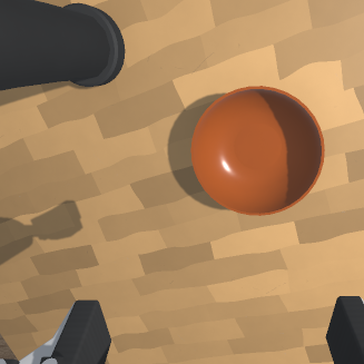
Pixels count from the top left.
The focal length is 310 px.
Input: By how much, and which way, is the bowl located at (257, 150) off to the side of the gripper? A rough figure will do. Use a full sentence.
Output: In the left-right direction, the bowl located at (257, 150) is displaced from the claw by 5 centimeters to the right.
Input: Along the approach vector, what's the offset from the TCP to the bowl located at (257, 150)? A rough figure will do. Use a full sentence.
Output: The along-axis distance from the fingertips to the bowl located at (257, 150) works out to 28 centimeters.
